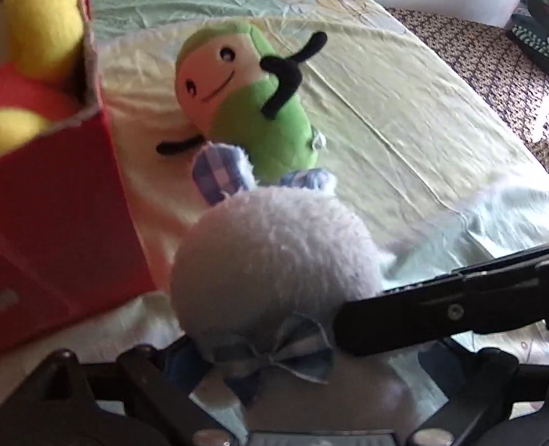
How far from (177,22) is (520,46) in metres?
0.986

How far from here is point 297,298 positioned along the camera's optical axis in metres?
0.106

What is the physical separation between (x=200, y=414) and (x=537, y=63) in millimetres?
1162

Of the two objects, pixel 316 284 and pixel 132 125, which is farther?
pixel 132 125

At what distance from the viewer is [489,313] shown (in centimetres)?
9.3

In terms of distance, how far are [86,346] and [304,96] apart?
0.264 m

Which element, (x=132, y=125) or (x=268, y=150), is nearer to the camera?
(x=268, y=150)

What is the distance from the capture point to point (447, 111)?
0.348 meters

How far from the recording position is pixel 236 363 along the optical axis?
11.1 cm

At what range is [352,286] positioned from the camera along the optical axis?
0.109m

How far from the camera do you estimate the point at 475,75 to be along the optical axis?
2.189 ft

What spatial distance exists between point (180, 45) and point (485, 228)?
13.14 inches

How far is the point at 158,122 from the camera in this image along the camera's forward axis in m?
0.282

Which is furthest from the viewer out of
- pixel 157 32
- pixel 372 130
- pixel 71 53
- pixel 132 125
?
pixel 157 32

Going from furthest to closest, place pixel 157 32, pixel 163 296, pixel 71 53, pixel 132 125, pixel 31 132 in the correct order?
pixel 157 32 > pixel 132 125 > pixel 163 296 > pixel 71 53 > pixel 31 132

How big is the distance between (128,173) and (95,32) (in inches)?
9.14

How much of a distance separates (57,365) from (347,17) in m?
0.490

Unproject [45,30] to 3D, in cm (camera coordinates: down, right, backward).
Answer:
(-7.8, -9.7, -11.8)

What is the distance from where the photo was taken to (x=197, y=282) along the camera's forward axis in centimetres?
11.3

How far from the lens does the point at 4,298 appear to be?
0.444 feet

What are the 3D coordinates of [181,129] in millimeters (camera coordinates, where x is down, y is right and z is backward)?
(-73, -74, -281)

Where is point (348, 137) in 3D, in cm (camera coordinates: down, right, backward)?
(-7.2, 6.0, -30.2)

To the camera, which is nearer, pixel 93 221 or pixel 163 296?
pixel 93 221
